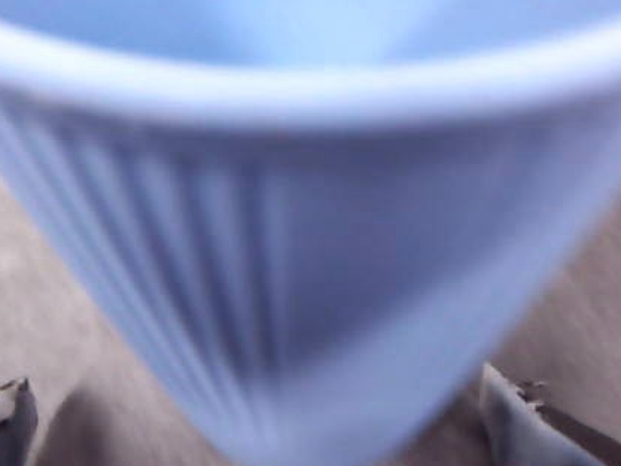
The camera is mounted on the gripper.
**Question:** Which has the larger depth value, the point at <267, 346> or the point at <581, 436>?
**Answer:** point at <581, 436>

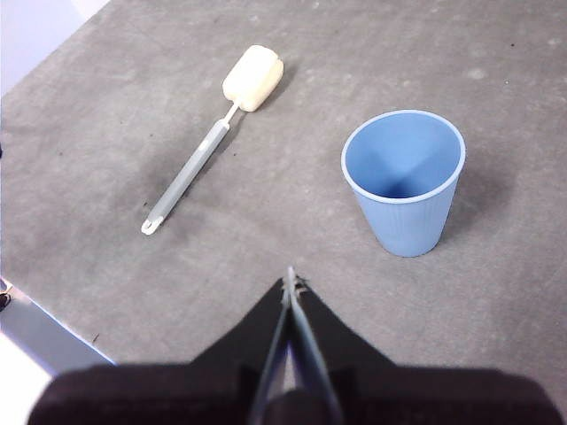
**Question:** Which has the larger depth value, the point at <45, 81> or the point at <391, 260>?
**Answer:** point at <45, 81>

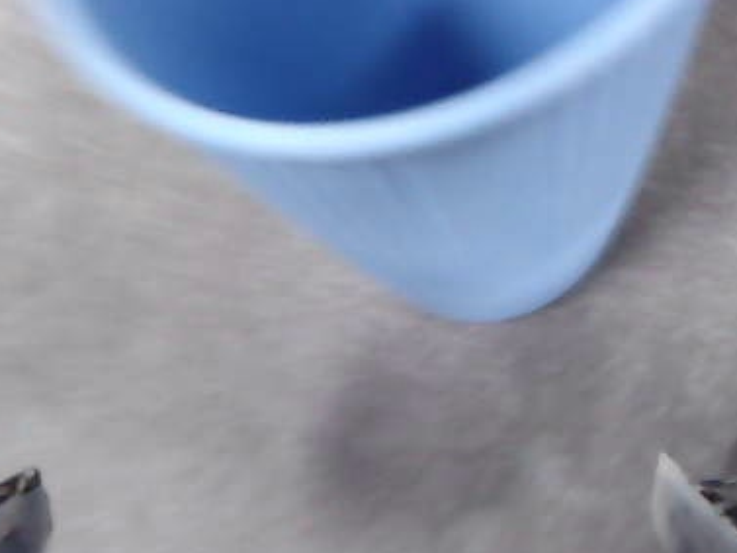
**Question:** Which has the larger depth value, the point at <300, 104> or the point at <659, 100>?
**Answer:** point at <300, 104>

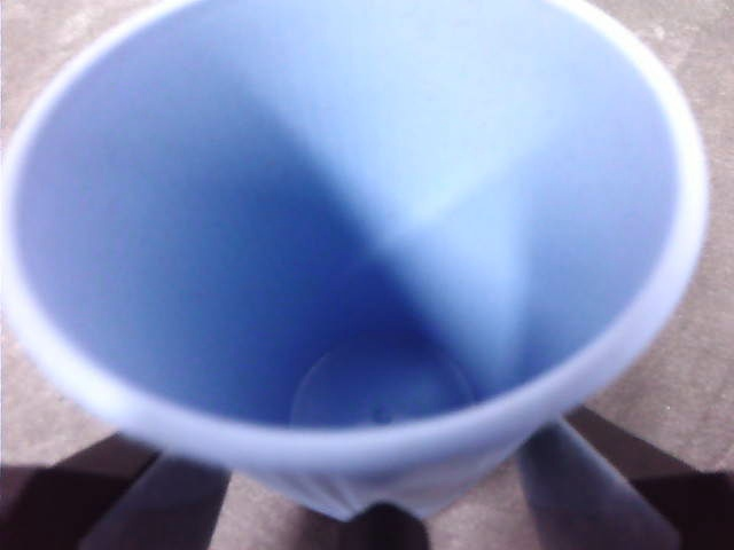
**Question:** Which has the larger depth value, the point at <335, 257> or the point at <711, 93>?
**Answer:** point at <711, 93>

